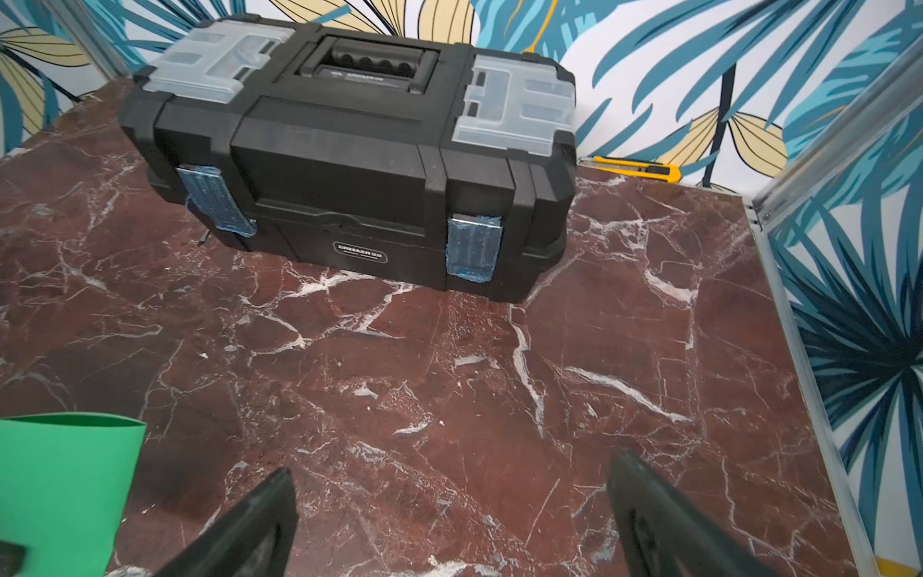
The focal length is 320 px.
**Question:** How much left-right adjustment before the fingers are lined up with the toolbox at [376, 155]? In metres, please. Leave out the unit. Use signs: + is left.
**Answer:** 0.065

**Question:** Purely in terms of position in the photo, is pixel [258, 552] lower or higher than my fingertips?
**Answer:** lower

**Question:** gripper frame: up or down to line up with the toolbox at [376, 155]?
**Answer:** up

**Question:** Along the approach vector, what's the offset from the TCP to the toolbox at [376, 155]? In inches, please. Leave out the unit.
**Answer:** 8.5

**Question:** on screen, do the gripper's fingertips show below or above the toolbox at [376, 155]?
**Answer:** below

